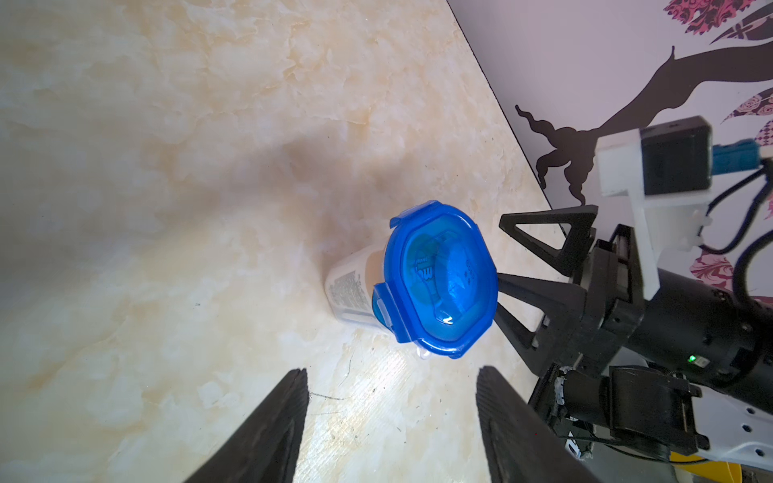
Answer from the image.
The approach depth from the fingertips to the lid near (439, 278) is about 73 millimeters.
Aligning the TCP with the lid near (439, 278) requires a shift to the right.
